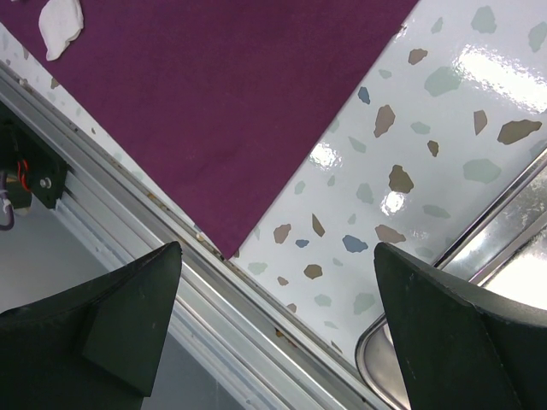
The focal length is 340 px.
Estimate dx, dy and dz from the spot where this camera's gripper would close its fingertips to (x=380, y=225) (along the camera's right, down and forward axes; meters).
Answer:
(0.071, -0.008, 0.084)

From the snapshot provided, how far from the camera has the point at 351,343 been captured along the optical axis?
264 mm

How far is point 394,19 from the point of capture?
20.3 centimetres

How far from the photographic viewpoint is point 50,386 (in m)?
0.067

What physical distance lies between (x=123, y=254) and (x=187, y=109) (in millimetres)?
189

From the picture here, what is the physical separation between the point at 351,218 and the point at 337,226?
1.3 cm

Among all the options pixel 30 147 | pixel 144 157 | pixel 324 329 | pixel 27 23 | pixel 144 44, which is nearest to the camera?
pixel 324 329

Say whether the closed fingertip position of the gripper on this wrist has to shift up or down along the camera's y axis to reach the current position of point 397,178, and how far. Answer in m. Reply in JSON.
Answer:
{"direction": "up", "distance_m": 0.039}

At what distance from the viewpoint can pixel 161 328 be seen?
0.124m

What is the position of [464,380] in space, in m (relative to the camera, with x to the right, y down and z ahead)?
(0.043, 0.040, 0.077)

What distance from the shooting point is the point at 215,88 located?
0.892ft

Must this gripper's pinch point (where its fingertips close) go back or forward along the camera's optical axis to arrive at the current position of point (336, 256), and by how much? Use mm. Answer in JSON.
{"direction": "forward", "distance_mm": 105}

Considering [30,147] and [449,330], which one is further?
[30,147]

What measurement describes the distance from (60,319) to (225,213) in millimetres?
226

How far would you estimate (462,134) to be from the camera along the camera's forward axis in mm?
199

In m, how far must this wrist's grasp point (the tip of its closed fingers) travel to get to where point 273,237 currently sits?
0.128

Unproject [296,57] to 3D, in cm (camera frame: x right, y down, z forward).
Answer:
(1.1, -10.8, 23.6)

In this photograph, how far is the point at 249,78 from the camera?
0.256 metres

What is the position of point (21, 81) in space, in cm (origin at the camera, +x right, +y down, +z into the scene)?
(-31.6, -15.8, 40.6)

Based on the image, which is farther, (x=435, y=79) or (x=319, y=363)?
(x=319, y=363)

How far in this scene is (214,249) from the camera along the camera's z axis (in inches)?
12.22

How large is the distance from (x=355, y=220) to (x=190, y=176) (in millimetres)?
154

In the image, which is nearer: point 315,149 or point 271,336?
point 315,149

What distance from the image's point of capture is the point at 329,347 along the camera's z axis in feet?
0.903

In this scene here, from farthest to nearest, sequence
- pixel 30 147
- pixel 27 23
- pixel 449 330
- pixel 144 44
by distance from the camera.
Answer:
pixel 30 147, pixel 27 23, pixel 144 44, pixel 449 330

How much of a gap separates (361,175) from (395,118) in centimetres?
4.3

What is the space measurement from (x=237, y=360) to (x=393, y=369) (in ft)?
0.513
